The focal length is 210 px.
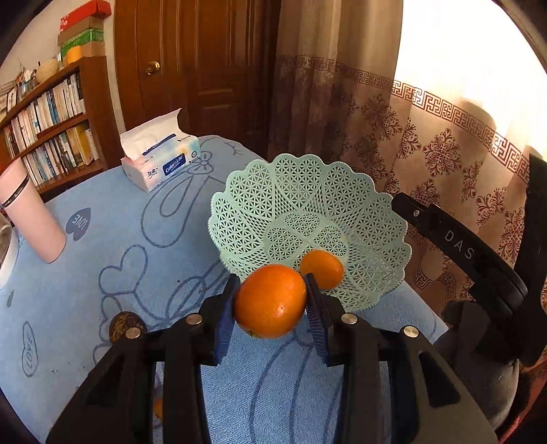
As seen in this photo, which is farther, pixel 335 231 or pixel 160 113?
pixel 160 113

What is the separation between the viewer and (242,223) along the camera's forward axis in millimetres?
244

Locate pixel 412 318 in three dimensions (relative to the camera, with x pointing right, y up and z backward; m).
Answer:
(0.157, -0.104, -0.180)

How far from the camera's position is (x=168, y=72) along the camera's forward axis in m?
0.725

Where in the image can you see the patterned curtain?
(375, 137)

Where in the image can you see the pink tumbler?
(27, 212)

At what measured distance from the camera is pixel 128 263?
209 millimetres

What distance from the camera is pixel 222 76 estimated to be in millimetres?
838

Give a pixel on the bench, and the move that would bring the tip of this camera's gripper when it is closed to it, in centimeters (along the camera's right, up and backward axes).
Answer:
(102, 246), offset (-23.1, 0.6, -8.9)

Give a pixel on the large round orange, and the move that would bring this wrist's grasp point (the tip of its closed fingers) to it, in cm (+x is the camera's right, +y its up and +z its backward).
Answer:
(270,301), offset (0.0, -0.2, 3.3)

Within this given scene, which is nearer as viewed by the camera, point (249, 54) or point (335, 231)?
point (335, 231)

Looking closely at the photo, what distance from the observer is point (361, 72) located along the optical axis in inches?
20.68

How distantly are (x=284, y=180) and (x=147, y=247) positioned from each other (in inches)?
7.91

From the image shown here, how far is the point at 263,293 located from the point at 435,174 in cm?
60.7

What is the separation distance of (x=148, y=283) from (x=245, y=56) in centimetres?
108.0

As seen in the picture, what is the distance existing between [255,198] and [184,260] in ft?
0.384

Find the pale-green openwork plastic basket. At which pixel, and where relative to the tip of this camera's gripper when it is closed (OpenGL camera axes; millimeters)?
(259, 205), offset (-15, 60, -138)

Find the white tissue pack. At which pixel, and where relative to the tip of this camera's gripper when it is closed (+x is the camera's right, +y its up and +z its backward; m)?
(160,154), offset (-0.181, 0.151, -0.166)

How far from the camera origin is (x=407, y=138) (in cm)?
41.5

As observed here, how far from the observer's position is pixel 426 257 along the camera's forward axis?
1.489 feet

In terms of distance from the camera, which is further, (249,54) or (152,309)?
(249,54)

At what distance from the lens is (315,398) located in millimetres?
132

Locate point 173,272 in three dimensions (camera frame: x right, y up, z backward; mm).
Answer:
(-108, -52, -210)
